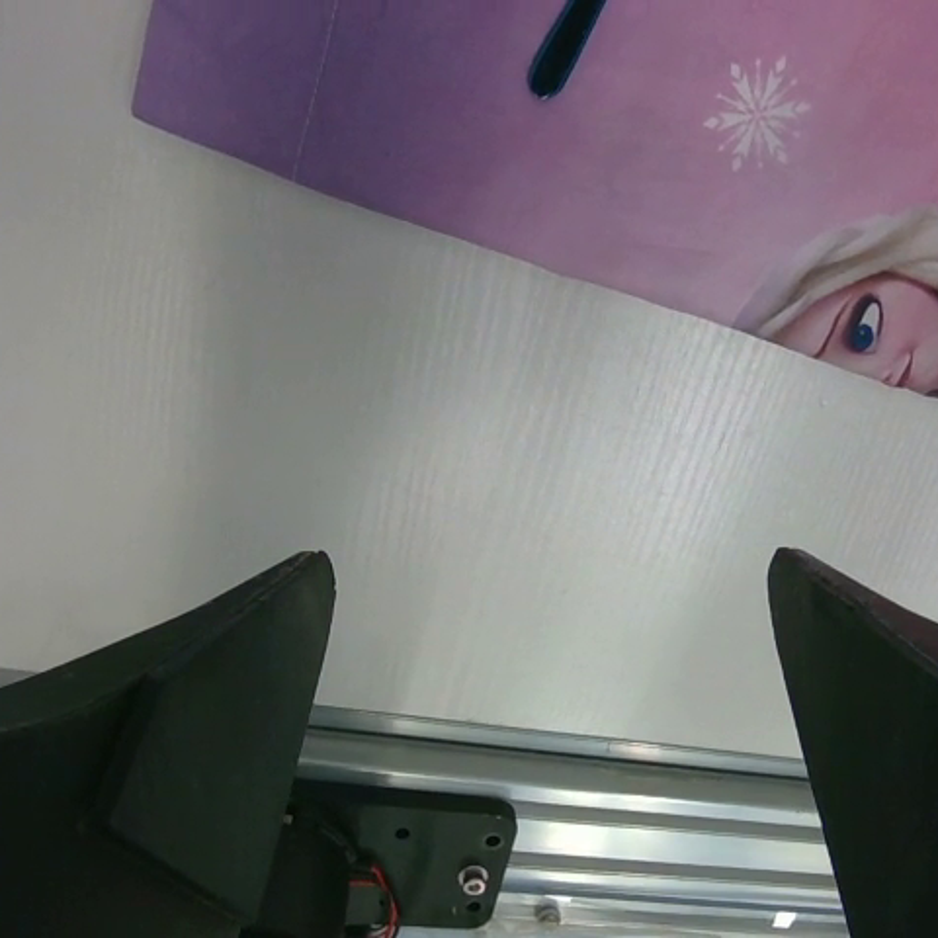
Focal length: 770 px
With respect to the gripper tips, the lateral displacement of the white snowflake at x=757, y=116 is 0.068 metres right.
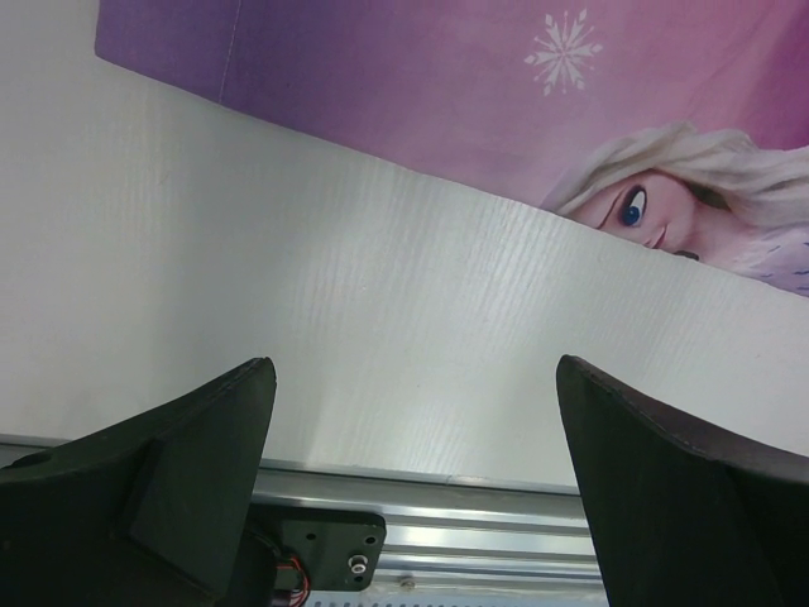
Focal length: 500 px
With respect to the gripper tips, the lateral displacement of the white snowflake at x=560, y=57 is 0.064 metres right.
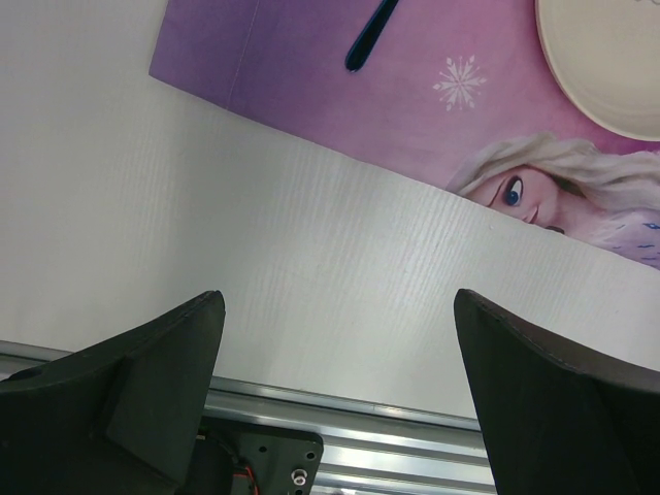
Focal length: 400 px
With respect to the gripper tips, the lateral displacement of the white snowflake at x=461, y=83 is 0.080 metres right.
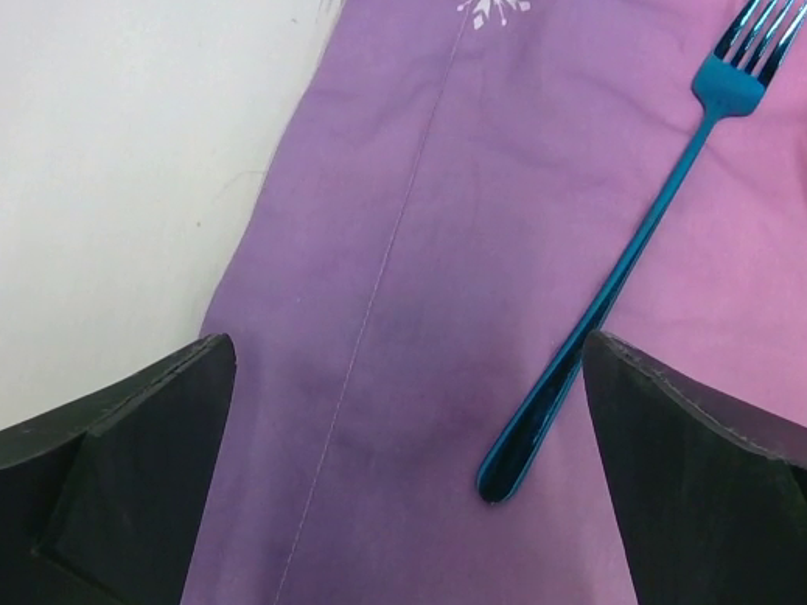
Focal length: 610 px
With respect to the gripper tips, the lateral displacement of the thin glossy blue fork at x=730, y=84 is 0.117 metres right.
